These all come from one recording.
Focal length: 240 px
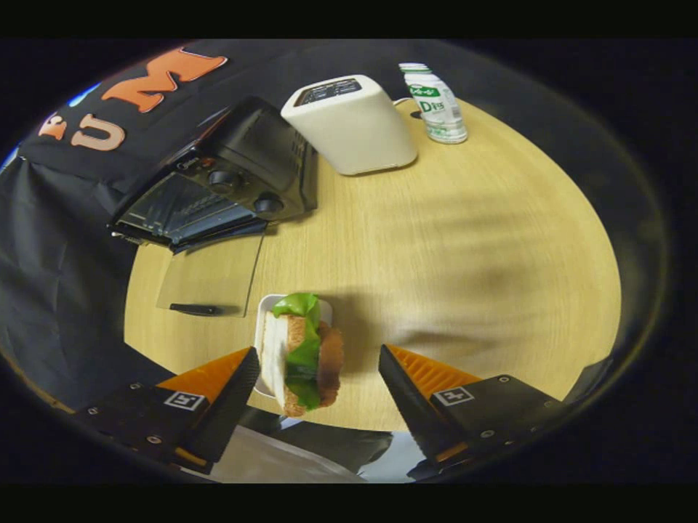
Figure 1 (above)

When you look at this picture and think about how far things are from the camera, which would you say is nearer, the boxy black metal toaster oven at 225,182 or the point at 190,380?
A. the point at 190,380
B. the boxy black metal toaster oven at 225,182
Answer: A
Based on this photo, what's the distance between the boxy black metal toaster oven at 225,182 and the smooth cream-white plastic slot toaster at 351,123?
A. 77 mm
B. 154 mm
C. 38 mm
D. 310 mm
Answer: B
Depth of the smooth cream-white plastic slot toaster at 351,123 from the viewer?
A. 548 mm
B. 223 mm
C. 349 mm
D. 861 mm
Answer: B
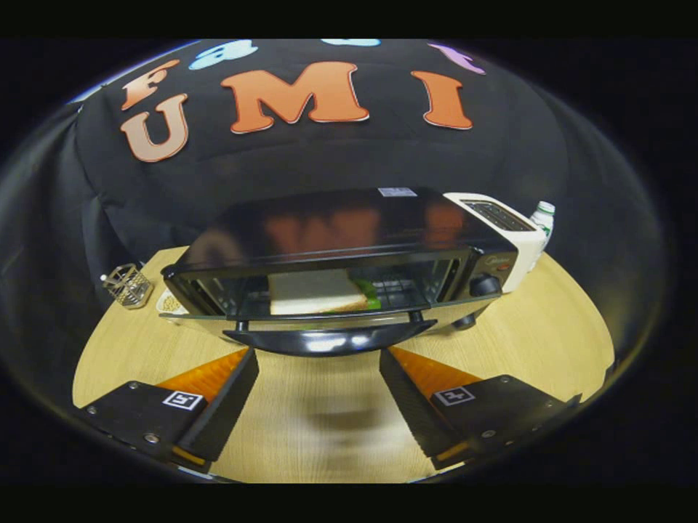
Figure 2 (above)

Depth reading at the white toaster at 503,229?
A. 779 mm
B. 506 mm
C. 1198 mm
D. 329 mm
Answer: D
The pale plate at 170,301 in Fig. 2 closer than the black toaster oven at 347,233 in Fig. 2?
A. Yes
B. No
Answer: B
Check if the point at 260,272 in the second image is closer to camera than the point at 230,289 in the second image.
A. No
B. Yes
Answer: B
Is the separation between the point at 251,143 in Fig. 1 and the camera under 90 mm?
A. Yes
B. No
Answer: B
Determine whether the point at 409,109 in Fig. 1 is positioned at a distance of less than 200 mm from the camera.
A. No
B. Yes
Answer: A
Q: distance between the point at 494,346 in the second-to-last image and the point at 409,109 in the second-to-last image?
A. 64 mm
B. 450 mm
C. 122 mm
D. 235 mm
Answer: B
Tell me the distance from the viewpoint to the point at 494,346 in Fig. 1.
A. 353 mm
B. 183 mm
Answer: B
